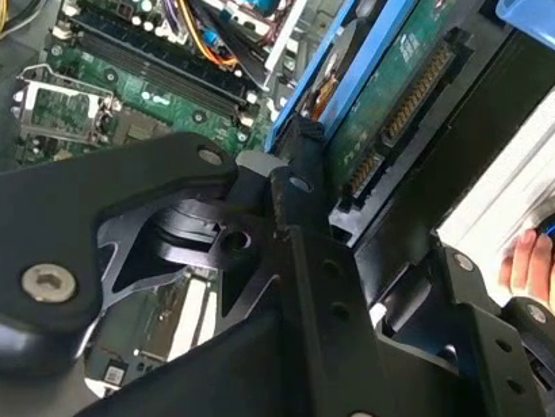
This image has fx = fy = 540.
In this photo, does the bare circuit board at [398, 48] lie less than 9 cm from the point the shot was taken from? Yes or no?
No
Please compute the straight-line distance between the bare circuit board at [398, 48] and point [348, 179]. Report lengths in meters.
I get 0.036 m.
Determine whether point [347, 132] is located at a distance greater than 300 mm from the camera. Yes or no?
No
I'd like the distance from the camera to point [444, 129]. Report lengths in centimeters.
Close to 11.6 cm.
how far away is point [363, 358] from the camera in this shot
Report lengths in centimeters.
Point [363, 358] sits about 7.4 cm away.
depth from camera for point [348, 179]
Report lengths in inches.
Approximately 5.1 in.
